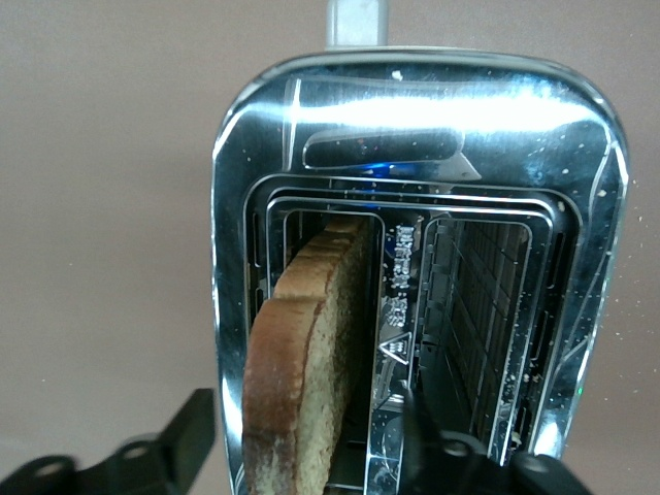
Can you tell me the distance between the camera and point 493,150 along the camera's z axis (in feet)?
0.43

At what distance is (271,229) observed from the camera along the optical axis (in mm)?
150

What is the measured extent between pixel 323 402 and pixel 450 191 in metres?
0.09

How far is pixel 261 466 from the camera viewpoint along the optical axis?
123 mm

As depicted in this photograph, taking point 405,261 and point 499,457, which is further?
point 499,457

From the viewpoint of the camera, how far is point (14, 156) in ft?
1.14

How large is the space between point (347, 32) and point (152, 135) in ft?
0.73

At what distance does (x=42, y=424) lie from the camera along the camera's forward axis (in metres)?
0.45

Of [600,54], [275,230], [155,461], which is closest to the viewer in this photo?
[155,461]

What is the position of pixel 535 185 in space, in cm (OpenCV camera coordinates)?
(6.7, -2.2, 13.2)

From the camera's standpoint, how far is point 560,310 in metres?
0.14

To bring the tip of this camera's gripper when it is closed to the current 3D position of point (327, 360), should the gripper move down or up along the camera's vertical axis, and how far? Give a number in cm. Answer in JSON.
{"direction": "up", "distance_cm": 2.3}

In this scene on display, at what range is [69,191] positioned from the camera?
1.158 ft

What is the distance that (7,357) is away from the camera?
0.42 m

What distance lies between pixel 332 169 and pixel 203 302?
274 millimetres

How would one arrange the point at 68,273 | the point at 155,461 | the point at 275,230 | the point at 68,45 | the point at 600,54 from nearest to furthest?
the point at 155,461 < the point at 275,230 < the point at 600,54 < the point at 68,45 < the point at 68,273

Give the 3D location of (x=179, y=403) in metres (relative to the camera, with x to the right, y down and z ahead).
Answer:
(-0.160, 0.158, 0.414)

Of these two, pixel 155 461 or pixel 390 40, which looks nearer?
pixel 155 461

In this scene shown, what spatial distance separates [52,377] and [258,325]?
1.383ft

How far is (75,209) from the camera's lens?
1.175 ft

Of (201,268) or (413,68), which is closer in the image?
(413,68)

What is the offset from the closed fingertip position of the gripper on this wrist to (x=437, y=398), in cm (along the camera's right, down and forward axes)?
(7.1, 2.2, 6.5)

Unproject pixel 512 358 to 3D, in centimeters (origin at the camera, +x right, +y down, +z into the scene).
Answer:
(7.0, 4.2, 15.5)

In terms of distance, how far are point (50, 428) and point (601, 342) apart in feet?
1.88

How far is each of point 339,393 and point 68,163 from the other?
323 millimetres

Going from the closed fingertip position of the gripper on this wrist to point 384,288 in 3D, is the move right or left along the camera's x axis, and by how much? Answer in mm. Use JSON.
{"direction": "right", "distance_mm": 29}

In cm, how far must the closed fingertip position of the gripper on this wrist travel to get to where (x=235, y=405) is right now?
3.3
